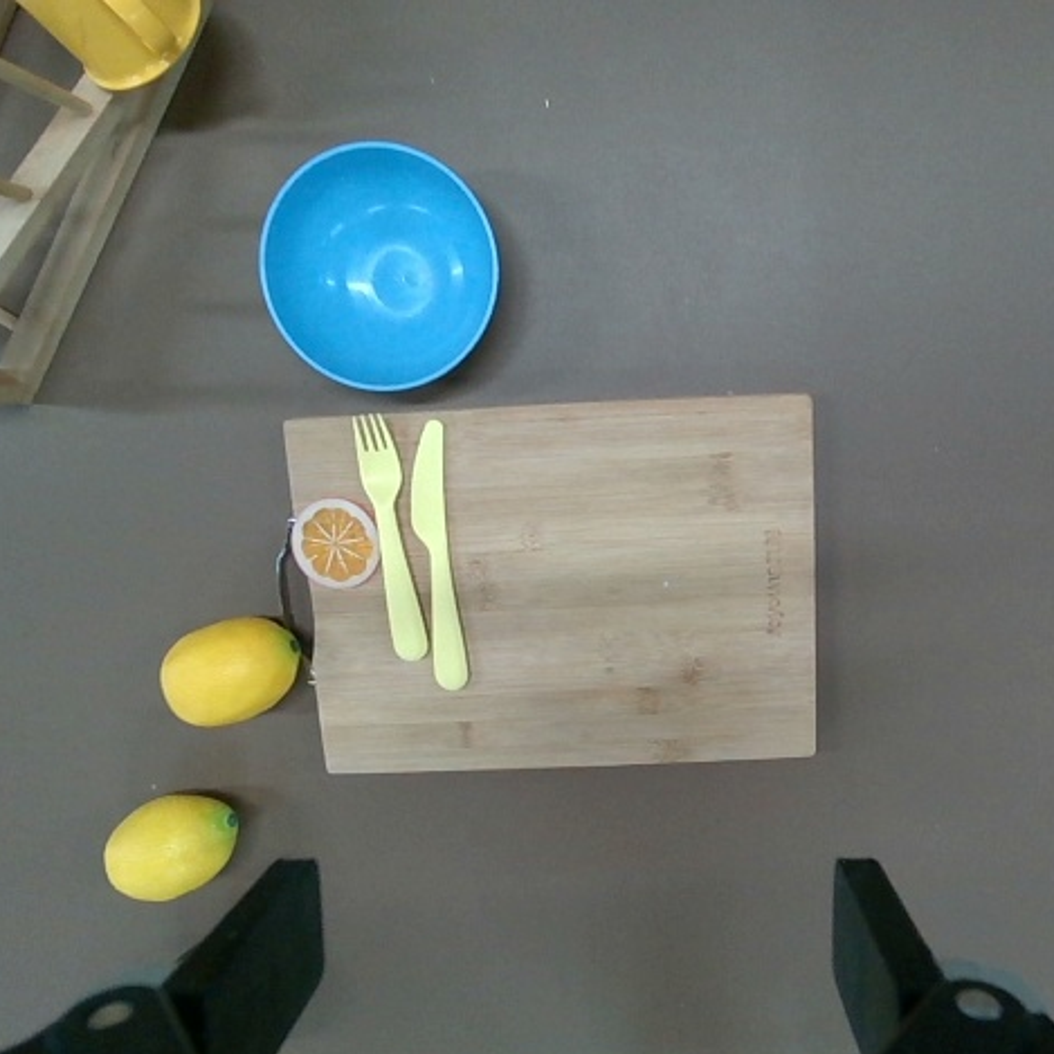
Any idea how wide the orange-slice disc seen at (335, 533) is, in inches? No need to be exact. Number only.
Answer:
2
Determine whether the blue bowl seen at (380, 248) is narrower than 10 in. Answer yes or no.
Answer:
yes
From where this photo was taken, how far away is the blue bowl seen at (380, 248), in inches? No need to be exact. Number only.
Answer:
21
